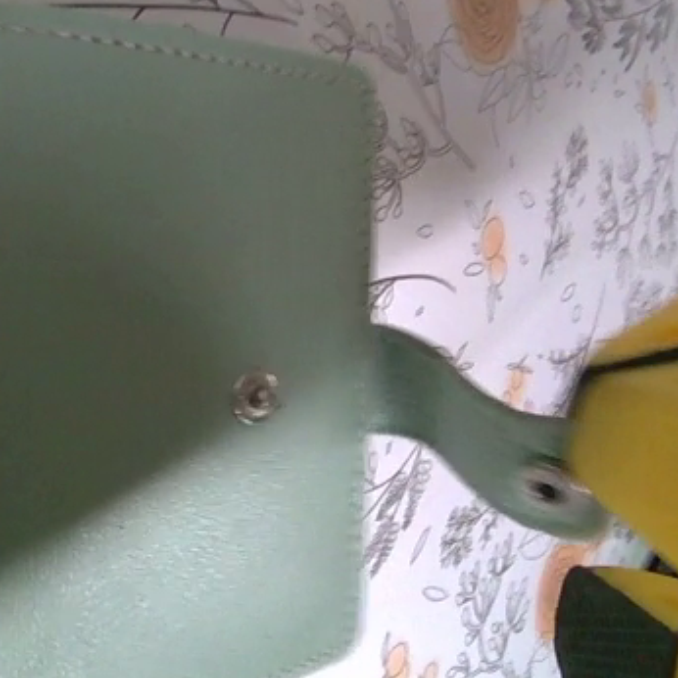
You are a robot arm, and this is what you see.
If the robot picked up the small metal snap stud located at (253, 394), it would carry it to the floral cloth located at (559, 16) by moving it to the right in the frame.
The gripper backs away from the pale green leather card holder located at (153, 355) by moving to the right.
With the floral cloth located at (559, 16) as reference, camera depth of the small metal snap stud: closer.
